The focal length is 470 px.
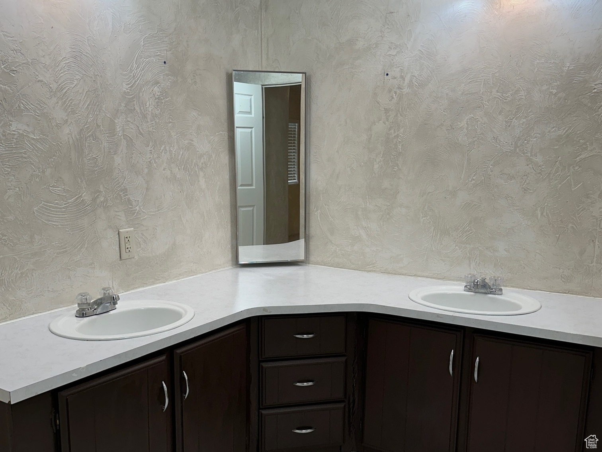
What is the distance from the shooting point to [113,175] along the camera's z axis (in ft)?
6.09

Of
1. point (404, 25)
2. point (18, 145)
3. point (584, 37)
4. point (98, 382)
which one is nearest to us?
point (98, 382)

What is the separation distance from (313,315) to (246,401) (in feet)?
1.42

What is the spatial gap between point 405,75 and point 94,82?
134cm

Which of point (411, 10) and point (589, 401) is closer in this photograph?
point (589, 401)

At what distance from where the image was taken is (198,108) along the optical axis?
87.3 inches

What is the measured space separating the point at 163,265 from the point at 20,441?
1011 millimetres

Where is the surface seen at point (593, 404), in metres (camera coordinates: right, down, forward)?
(0.96, 0.59, 1.57)

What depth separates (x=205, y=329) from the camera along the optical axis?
5.27 feet

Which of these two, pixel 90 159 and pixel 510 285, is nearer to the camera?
pixel 90 159

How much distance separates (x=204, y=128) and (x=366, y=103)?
0.79 m

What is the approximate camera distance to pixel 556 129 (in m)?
1.93

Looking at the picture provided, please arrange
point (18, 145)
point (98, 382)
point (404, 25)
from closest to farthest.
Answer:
point (98, 382) → point (18, 145) → point (404, 25)

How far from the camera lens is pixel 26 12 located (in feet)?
5.08

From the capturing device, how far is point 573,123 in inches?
75.0

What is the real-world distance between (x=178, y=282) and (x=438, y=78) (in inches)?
58.8

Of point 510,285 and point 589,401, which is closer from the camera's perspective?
point 589,401

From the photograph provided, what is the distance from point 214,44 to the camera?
7.47ft

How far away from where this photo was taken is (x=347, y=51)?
233cm

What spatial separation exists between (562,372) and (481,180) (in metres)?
0.86

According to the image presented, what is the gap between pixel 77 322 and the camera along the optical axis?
5.26 ft

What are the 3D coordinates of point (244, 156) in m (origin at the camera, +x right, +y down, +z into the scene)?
(-0.28, -0.35, 2.39)

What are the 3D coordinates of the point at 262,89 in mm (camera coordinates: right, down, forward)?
(-190, -680, 2369)
